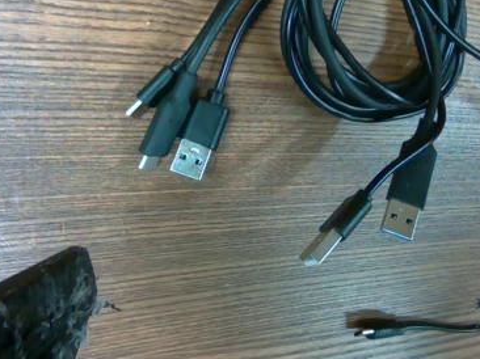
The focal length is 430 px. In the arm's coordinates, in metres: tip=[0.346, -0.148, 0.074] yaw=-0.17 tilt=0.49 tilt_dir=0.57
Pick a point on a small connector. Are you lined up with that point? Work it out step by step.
Small connector: at (201, 135)
Where the gripper would land: (222, 178)
Offset right in the picture: about -0.009 m
Offset up in the picture: about 0.020 m
Picture right, in the arm's axes = (cos(yaw), sin(yaw)) = (cos(-0.17), sin(-0.17)) = (0.986, -0.169)
Picture up, in the arm's axes = (-sin(yaw), cos(yaw)) = (0.169, 0.986)
Move = offset right * picture right + offset up * picture up = -0.009 * (0.986, -0.169) + 0.020 * (0.169, 0.986) = (-0.005, 0.021) m
Goal = tip + move = (0.346, -0.148) + (-0.005, 0.021) = (0.341, -0.127) m
Length of the move = sqrt((-0.005)^2 + 0.021^2) = 0.022 m
Lined up (within 0.02 m)? 0.022 >= 0.02, so no
